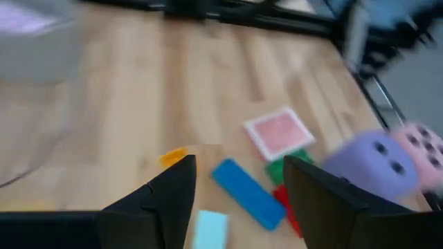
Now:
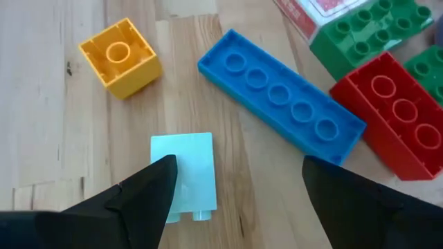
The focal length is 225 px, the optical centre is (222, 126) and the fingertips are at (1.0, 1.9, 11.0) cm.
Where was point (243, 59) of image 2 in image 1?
[234, 173]
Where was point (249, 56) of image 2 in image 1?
[237, 171]
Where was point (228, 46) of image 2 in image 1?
[227, 165]
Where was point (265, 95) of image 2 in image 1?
[244, 193]
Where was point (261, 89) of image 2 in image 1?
[242, 189]
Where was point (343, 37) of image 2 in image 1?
[277, 168]
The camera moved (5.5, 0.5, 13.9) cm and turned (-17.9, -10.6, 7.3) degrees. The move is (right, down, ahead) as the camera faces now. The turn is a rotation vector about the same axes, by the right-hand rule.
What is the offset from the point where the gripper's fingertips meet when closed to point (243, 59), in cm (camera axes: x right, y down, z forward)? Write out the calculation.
In image 1: (234, 173)
Lens distortion: small
Corrected for the turn = (234, 173) rotated by (17.9, 10.6, -7.3) degrees = (278, 98)
Shift in y = 98 - 59 = 39 px
Pixels from centre = 98 - 126 = -28 px
Depth = (focal length × move down - pixels from centre × move ahead) / shift = (225 × 0.5 - (-28) × 13.9) / 39 = (112.5 - (-389.2)) / 39 = 501.7 / 39 = 12.9 cm
Right of the camera = (x - centre x) × depth / focal length = (243 - 222) × 12.9 / 225 = 1.2 cm
Down from the camera = (y - centre y) × depth / focal length = (59 - 126) × 12.9 / 225 = -3.8 cm
Offset = (right, down, depth) - fingertips = (1.2, -3.8, 12.9) - (1.0, 1.9, 11.0) = (0.2, -5.7, 1.9) cm
Would closing now pinch that exact spot? no
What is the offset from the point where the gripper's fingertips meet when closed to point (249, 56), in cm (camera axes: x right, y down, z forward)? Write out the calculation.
In image 1: (237, 171)
Lens distortion: small
Corrected for the turn = (237, 171) rotated by (17.9, 10.6, -7.3) degrees = (281, 95)
Shift in y = 95 - 56 = 39 px
Pixels from centre = 95 - 126 = -31 px
Depth = (focal length × move down - pixels from centre × move ahead) / shift = (225 × 0.5 - (-31) × 13.9) / 39 = (112.5 - (-430.9)) / 39 = 543.4 / 39 = 13.9 cm
Right of the camera = (x - centre x) × depth / focal length = (249 - 222) × 13.9 / 225 = 1.7 cm
Down from the camera = (y - centre y) × depth / focal length = (56 - 126) × 13.9 / 225 = -4.3 cm
Offset = (right, down, depth) - fingertips = (1.7, -4.3, 13.9) - (1.0, 1.9, 11.0) = (0.7, -6.2, 2.9) cm
Would closing now pinch that exact spot? no
